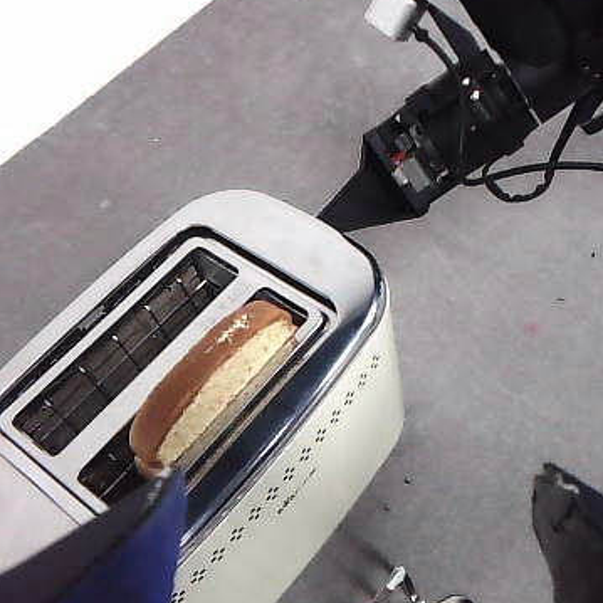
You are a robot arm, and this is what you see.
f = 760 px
Q1. If this photo were rotated 180 degrees, would the toaster end up right of centre?
A1. Yes

Q2. A hand reaching in from which edge of the photo is less likely to knock the toaster, left or right?
A2. Right

